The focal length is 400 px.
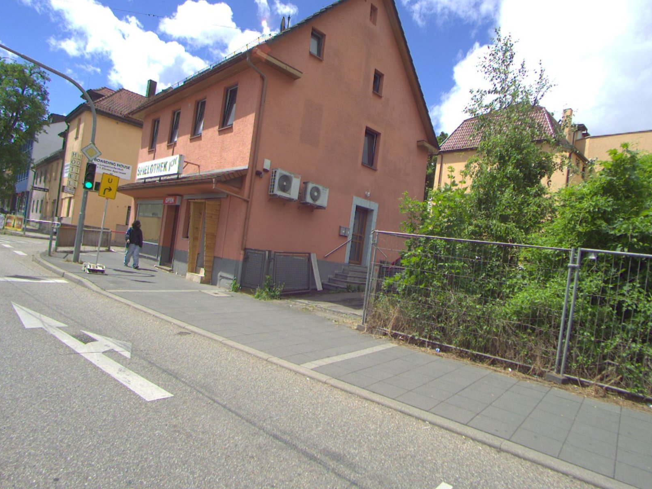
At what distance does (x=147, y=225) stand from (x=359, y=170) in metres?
9.27

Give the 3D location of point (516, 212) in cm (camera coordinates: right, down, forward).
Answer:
(381, -62, 795)

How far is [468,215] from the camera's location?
24.9ft

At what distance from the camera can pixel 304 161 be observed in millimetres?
13025

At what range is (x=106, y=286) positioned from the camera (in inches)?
377

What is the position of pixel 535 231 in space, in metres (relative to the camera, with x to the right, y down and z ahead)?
(4.20, -0.25, 7.95)

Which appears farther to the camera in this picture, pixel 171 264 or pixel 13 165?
pixel 13 165

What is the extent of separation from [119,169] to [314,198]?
860 inches

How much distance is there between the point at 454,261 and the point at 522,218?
2332 millimetres

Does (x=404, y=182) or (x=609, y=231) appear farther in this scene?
(x=404, y=182)

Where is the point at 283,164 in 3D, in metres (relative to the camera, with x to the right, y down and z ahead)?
(-1.29, -2.38, 12.48)

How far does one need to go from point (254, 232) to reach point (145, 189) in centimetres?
632

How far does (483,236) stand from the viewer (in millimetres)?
9100

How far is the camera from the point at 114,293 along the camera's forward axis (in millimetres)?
9037

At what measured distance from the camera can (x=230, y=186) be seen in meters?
11.6

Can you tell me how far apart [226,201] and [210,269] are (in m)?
2.06

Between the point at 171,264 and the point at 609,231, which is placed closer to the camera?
the point at 609,231

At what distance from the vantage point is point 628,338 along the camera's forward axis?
542 cm

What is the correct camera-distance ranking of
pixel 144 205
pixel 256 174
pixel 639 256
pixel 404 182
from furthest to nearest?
pixel 144 205 → pixel 404 182 → pixel 256 174 → pixel 639 256

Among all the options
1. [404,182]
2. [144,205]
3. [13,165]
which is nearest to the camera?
[404,182]

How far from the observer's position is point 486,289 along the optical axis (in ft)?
27.4

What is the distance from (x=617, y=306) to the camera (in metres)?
5.77

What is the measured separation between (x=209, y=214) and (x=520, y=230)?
866 centimetres
